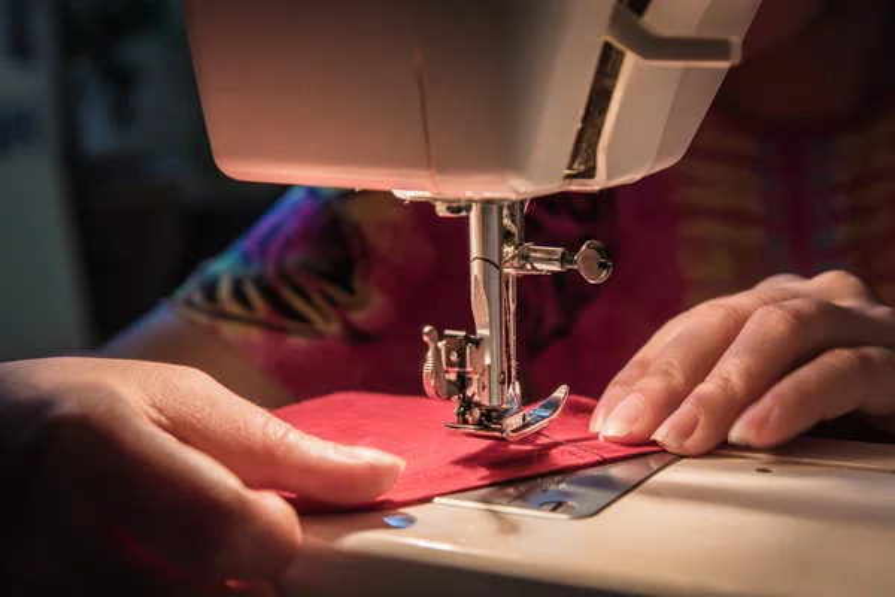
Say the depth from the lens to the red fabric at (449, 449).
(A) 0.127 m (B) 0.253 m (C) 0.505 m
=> (C) 0.505 m
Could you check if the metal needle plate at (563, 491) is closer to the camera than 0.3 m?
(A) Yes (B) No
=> (B) No
